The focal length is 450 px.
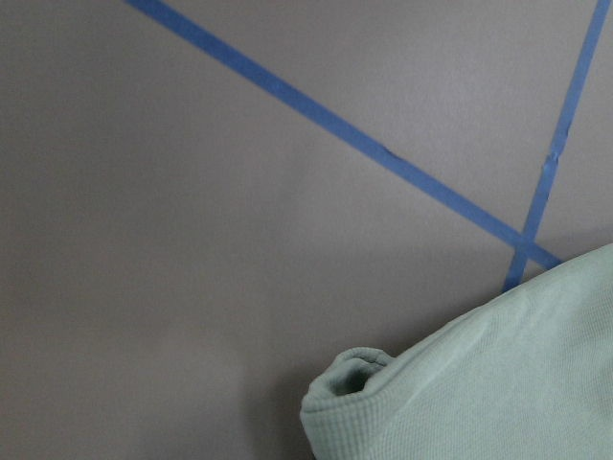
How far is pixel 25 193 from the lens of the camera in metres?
0.184

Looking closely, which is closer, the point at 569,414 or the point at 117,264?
the point at 117,264

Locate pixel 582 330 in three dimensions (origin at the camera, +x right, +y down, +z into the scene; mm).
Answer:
(158, 56, 255)

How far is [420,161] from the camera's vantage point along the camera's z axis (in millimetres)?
237

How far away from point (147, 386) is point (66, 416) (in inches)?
1.26

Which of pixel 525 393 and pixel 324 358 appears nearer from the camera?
pixel 324 358

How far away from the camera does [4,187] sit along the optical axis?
182 mm

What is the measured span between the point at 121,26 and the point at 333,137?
0.110 metres

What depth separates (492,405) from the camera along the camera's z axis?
23.4 centimetres

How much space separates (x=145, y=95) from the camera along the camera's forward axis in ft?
0.653

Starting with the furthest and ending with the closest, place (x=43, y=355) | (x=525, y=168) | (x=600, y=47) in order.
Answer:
(x=600, y=47)
(x=525, y=168)
(x=43, y=355)

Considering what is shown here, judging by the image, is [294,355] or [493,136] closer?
[294,355]

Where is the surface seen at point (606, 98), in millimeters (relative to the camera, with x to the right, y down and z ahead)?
(195, -87, 288)

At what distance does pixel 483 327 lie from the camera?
0.765ft

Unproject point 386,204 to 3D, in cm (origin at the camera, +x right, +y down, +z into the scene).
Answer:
(4.1, -1.4, 23.0)

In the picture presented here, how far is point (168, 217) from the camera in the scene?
197 mm

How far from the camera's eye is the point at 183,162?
202 mm

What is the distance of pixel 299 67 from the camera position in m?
0.225

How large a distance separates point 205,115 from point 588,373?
252 mm

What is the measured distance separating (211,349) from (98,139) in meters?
0.104

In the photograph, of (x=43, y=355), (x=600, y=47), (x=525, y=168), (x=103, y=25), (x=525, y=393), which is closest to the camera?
(x=43, y=355)

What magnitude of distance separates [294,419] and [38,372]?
0.110 metres
